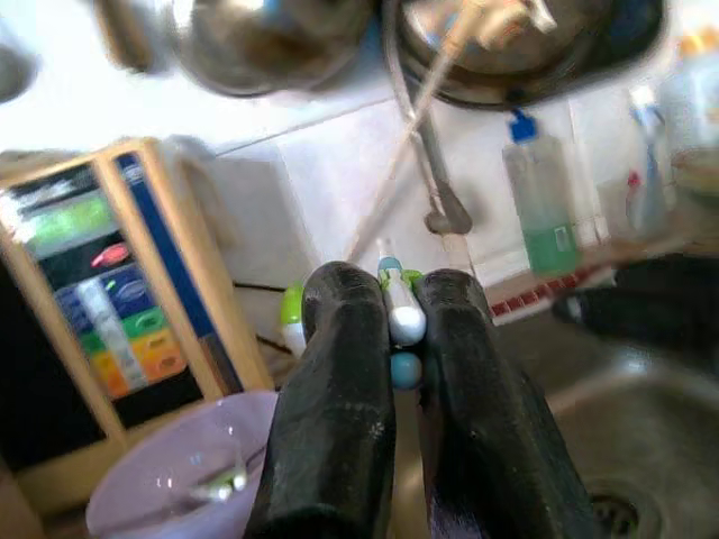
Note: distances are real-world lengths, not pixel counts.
(1) How far off is the spot at (x=365, y=240) from the spot at (x=453, y=218)?
Solution: 116 mm
(2) How far off is the spot at (x=187, y=244) from the spot at (x=3, y=292)?
Solution: 140 mm
(3) How far off is the spot at (x=367, y=63) from the spot at (x=92, y=308)?
Solution: 397 mm
(4) Which is at a greater distance from the camera, the spot at (x=344, y=79) or the spot at (x=3, y=292)?
Solution: the spot at (x=344, y=79)
(5) How far into the scene is the spot at (x=92, y=308), counting from the camera?
Solution: 363 mm
